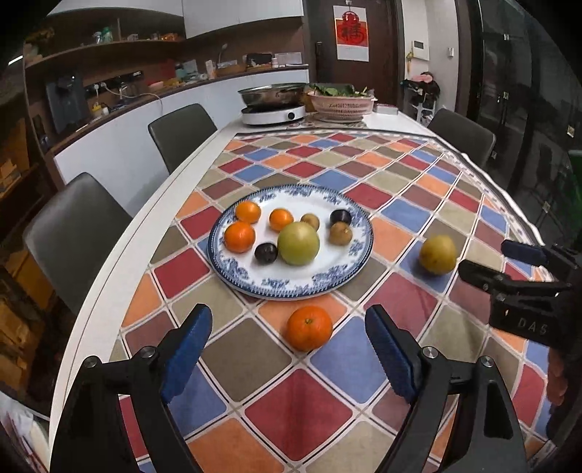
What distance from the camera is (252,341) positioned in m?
0.202

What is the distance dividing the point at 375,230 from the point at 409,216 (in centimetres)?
7.4

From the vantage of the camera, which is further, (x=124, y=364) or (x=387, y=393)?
(x=387, y=393)

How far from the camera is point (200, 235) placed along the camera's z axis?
12.75 inches

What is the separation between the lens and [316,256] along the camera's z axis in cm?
27.0

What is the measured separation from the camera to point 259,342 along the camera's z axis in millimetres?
202

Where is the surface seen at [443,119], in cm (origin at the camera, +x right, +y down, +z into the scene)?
(64.2, -53.3, 64.8)

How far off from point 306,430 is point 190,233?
12.23 inches

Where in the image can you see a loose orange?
[309, 328]

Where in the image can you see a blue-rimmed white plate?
(291, 284)

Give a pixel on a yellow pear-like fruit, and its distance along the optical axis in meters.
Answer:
(437, 254), 0.210 meters

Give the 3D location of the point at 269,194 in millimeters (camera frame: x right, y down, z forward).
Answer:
(-32, -88, 363)

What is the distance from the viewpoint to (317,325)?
178 mm

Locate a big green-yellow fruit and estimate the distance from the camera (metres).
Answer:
(298, 243), 0.240 metres

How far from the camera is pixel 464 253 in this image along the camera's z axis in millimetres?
250

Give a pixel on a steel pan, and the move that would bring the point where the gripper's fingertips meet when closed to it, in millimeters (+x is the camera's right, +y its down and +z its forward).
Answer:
(273, 98), offset (-53, -555, 527)

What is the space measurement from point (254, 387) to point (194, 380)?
60 millimetres

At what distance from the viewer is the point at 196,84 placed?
1.342 m

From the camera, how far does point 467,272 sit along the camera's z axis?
0.131 metres

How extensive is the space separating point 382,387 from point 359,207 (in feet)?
0.791

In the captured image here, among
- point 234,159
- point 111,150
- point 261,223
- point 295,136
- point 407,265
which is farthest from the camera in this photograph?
point 111,150

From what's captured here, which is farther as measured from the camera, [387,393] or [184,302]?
[184,302]
